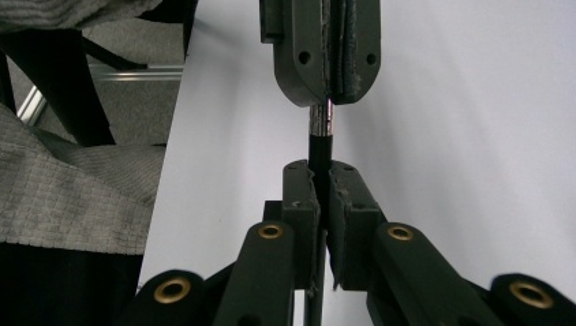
Estimate depth: the surface at column 393, row 85. I need it in inches. Roughly is fine.

Around 10 inches.

Based on this photo, what's the distance between the surface at column 153, row 27 and the surface at column 41, row 122? I need it in inches. Roughly is fine.

Just about 22 inches.

Check which of the surface at column 153, row 27 and the surface at column 41, row 122 is farther from the camera.

My answer is the surface at column 153, row 27.

Please estimate how far the surface at column 393, row 85 lies from the surface at column 88, row 308. I need it in inches. Roughly is fine.

The distance is about 12 inches.

Does the surface at column 224, row 195 lie beyond 19 inches of the camera? Return a boolean.

False

Work out how far the surface at column 184, row 225 is from the camera's viewpoint. I need it in inches. Roughly is fine.

The camera is 7 inches from the surface at column 184, row 225.

